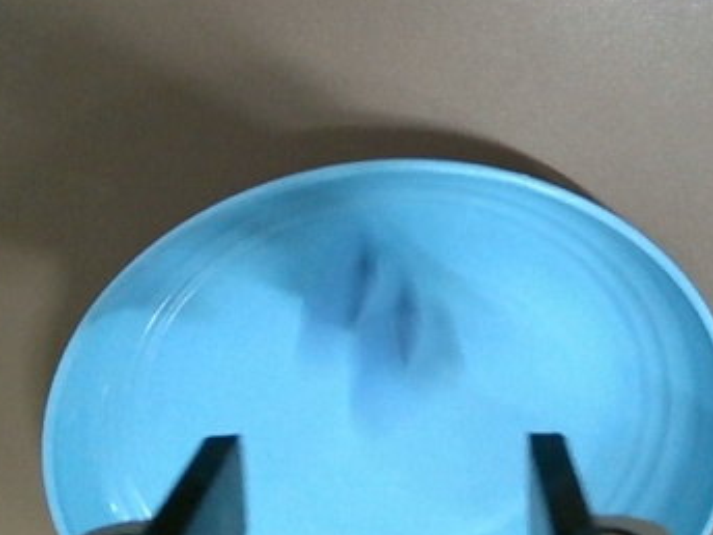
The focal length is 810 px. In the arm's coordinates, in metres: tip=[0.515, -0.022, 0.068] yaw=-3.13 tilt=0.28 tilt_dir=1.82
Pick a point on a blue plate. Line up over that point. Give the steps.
Blue plate: at (380, 322)
Where the gripper would land: (380, 306)
Error right in the picture: about 0.000 m
Error up in the picture: about -0.006 m
Picture right, in the arm's axes = (cos(yaw), sin(yaw)) = (cos(-3.13), sin(-3.13)) = (-1.000, -0.012)
Picture up, in the arm's axes = (-sin(yaw), cos(yaw)) = (0.012, -1.000)
Move = error right * picture right + error up * picture up = 0.000 * (-1.000, -0.012) + (-0.006) * (0.012, -1.000) = (0.000, 0.006) m
Target = tip + move = (0.515, -0.022) + (0.000, 0.006) = (0.515, -0.016) m
Distance to move = sqrt(0.000^2 + 0.006^2) = 0.006 m
Lined up before the move (within 0.02 m)? 0.006 < 0.02, so yes
